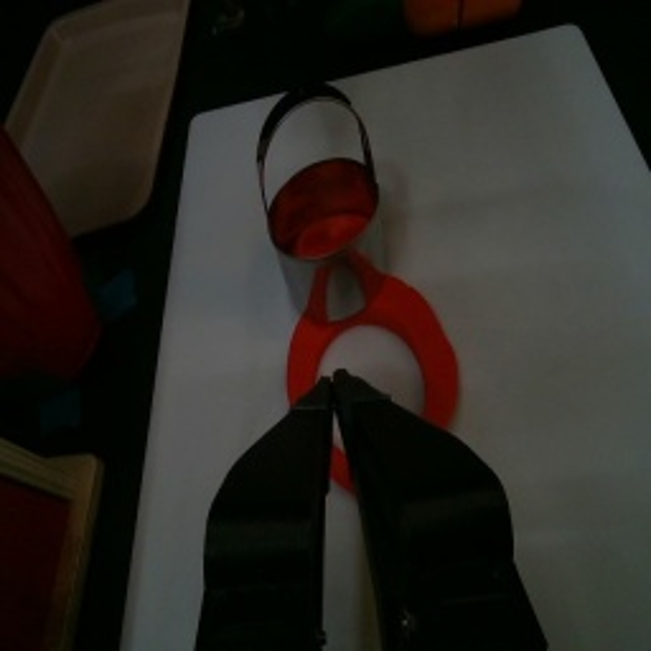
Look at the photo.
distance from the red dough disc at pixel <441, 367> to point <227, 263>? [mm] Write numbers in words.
One hundred thirty-one millimetres

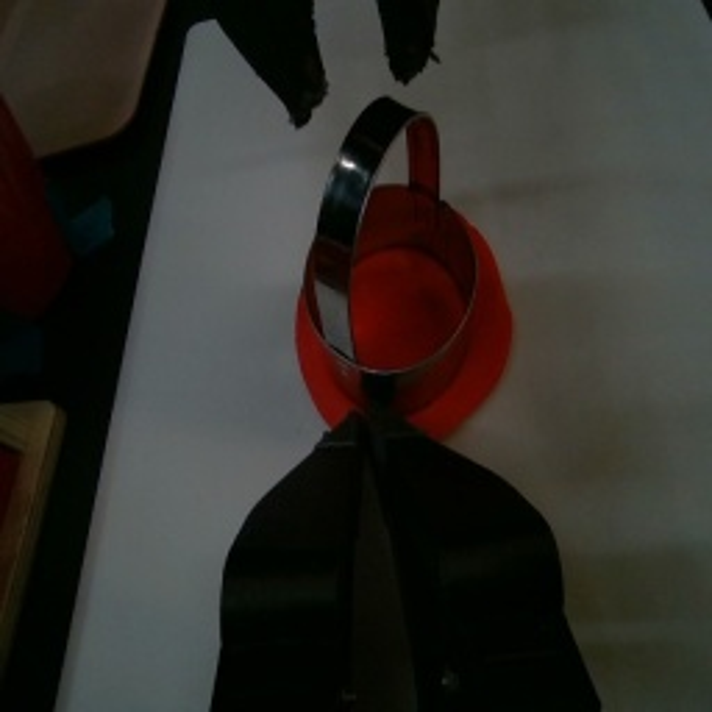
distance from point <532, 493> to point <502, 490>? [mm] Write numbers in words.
Sixty millimetres

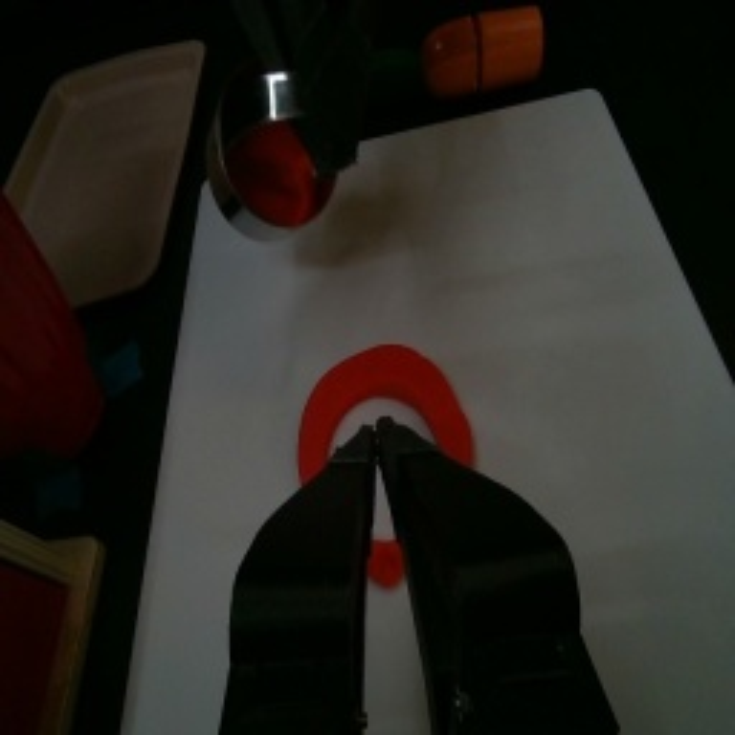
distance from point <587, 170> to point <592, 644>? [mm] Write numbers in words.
One hundred ninety-one millimetres

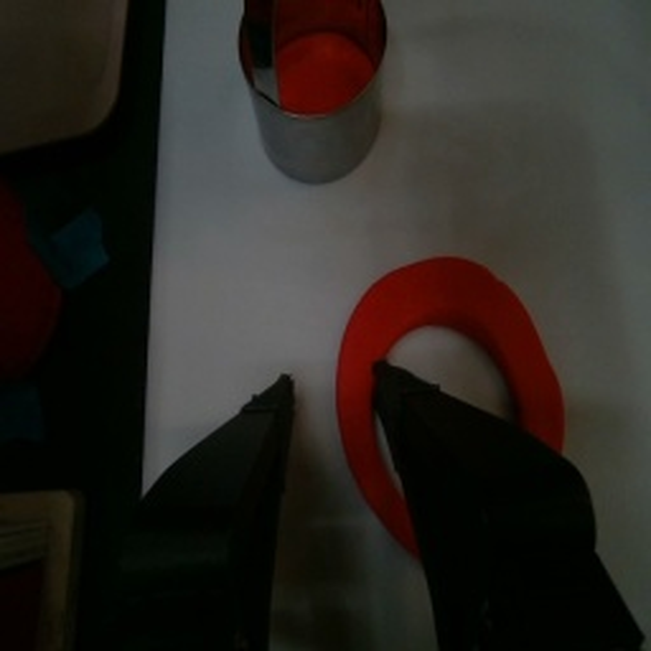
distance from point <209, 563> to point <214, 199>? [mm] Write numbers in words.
One hundred twenty-eight millimetres

